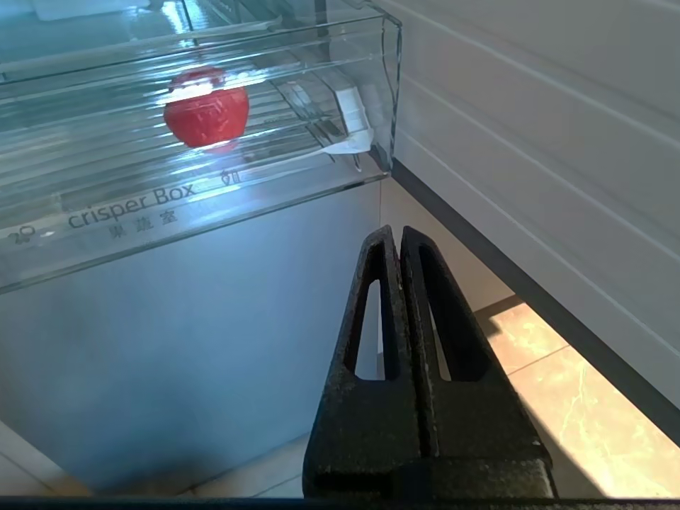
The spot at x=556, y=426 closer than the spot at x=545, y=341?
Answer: Yes.
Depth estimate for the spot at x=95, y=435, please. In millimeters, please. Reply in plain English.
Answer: Estimated at 786 millimeters.
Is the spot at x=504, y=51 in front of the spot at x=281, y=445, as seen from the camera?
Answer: Yes.
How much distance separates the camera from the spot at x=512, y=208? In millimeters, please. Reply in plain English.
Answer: 327 millimeters, roughly.
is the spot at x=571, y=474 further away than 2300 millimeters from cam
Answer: No.
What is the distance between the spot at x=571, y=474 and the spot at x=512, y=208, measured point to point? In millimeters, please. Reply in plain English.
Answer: It's about 980 millimeters.
